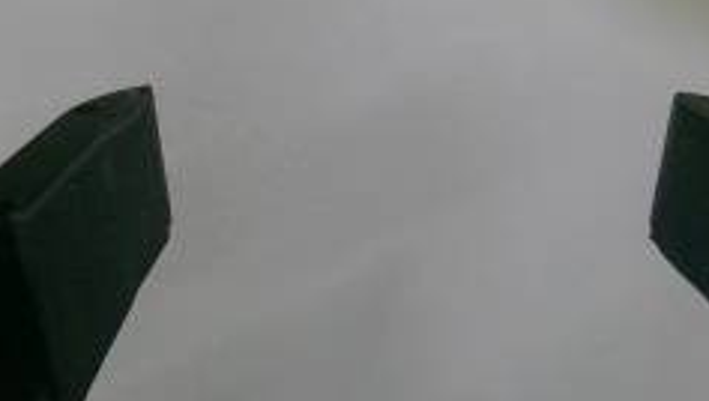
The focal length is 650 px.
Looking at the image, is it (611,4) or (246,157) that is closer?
(246,157)

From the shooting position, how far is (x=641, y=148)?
0.210 meters

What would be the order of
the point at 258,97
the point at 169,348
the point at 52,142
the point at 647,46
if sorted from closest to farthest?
the point at 52,142 → the point at 169,348 → the point at 258,97 → the point at 647,46

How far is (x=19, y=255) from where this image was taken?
71 millimetres

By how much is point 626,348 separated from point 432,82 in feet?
0.320

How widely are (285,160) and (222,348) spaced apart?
0.055 m

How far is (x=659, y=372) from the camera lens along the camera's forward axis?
186 mm

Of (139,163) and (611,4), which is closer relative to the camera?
(139,163)

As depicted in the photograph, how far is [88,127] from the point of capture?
0.088 meters

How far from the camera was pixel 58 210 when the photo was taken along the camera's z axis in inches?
2.99

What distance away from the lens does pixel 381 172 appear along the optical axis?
193 millimetres

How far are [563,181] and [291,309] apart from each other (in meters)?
0.092

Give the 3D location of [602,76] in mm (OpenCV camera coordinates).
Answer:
(85, -43, 217)

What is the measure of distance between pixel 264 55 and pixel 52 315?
0.138 m

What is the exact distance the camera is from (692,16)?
232 millimetres

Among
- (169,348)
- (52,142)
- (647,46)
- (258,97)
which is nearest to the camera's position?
(52,142)

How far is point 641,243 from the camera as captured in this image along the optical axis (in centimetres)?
19.8

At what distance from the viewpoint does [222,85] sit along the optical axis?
19.4 centimetres

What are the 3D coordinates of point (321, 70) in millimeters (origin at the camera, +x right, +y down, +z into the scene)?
(-10, -41, 201)

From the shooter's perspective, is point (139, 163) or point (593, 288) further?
point (593, 288)

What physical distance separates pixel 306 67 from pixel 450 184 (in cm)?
5.7

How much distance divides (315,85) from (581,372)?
113 mm

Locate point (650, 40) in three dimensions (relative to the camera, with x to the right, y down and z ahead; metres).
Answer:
(0.106, -0.057, 0.225)
